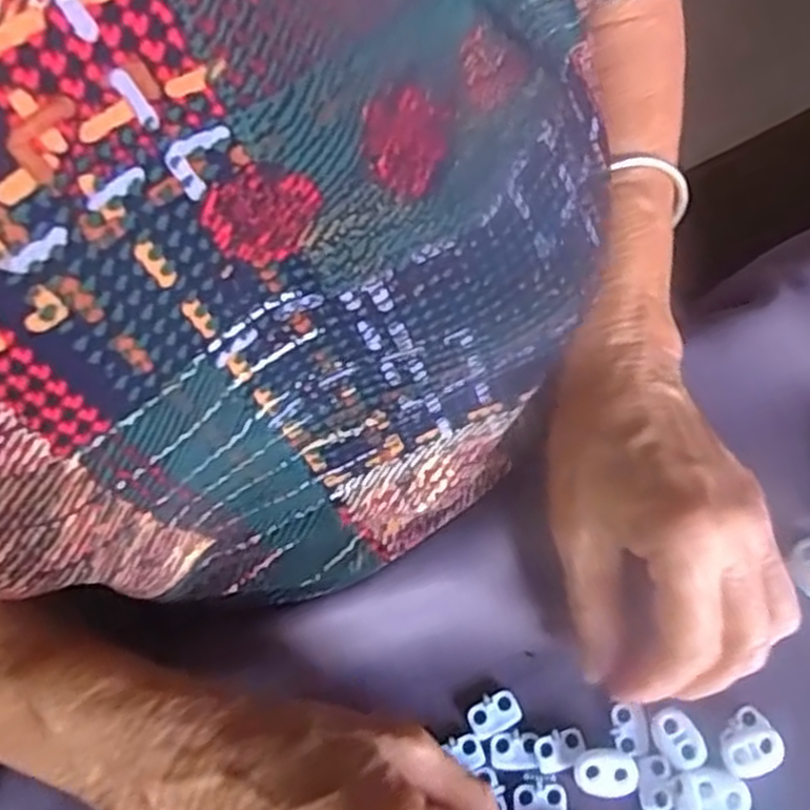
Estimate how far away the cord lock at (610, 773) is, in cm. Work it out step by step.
Opposite edges: (573, 772), (639, 772)
True size ≈ 2.3 cm
Apparent size = 639 − 573 = 66 px
Focal length ≈ 840 px
Distance from the camera = focal length × true size / apparent size = 840 × 2.3 / 66 = 29.3 cm
